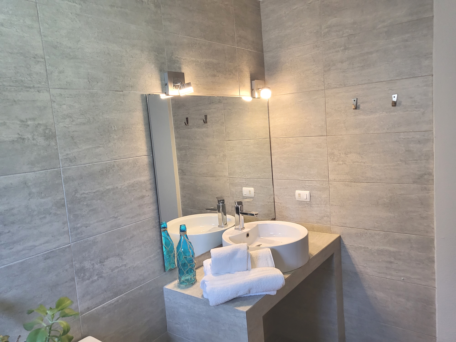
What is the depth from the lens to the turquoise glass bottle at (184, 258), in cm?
173.3
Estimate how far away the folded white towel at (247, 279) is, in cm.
159.0
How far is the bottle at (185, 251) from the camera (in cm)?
173.3
